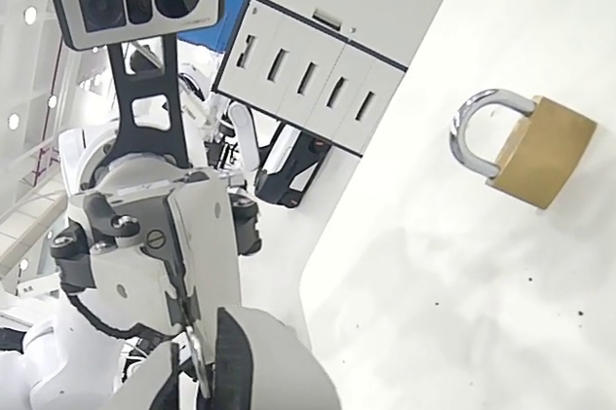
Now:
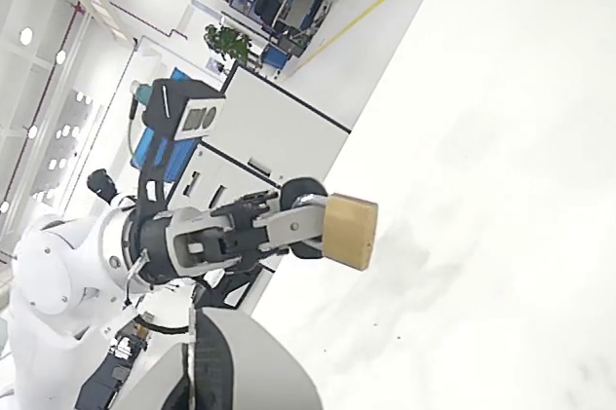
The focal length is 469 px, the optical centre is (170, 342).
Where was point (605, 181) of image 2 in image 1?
out of view
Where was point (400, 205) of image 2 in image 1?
[580, 75]
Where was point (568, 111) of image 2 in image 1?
out of view
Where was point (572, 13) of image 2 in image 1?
out of view
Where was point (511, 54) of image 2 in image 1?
out of view
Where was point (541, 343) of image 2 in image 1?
out of view
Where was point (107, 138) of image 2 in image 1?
hidden
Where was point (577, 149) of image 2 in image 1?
out of view
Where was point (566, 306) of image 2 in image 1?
out of view
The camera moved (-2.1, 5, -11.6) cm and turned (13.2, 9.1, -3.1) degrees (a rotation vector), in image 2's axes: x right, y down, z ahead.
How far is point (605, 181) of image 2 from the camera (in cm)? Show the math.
Match in image 1: out of view, so can't triangulate
Depth ≈ 21.0 cm
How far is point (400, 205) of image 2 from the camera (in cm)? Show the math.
Match in image 1: (580, 75)
Lens distortion: too large to triangulate
Depth ≈ 39.8 cm
